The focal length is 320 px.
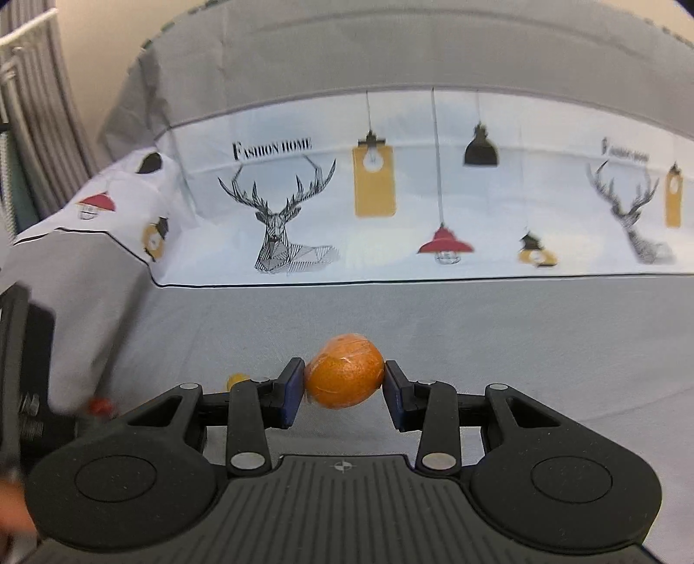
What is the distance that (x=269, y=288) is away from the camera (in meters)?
0.44

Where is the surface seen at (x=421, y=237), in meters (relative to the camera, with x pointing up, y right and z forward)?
(0.076, 0.116, 0.463)

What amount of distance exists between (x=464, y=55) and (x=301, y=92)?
10.10 inches

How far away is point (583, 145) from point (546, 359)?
14.87 inches

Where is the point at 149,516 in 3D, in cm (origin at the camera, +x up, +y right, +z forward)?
(-3.7, -3.2, 3.6)

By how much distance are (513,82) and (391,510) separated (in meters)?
0.55

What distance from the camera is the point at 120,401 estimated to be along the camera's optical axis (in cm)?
31.4

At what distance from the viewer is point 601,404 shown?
9.27 inches

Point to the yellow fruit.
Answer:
(236, 379)

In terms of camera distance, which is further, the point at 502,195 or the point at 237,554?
the point at 502,195

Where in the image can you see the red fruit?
(99, 405)

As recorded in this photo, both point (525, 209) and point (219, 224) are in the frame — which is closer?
point (525, 209)

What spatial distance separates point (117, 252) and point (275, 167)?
27.7 centimetres

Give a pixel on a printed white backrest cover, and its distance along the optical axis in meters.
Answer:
(390, 208), 0.478 meters

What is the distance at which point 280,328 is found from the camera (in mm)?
381

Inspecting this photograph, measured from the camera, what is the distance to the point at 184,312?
1.366ft

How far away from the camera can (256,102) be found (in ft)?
1.43

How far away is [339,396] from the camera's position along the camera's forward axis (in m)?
0.13

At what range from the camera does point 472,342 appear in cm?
32.7

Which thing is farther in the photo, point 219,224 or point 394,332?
point 219,224
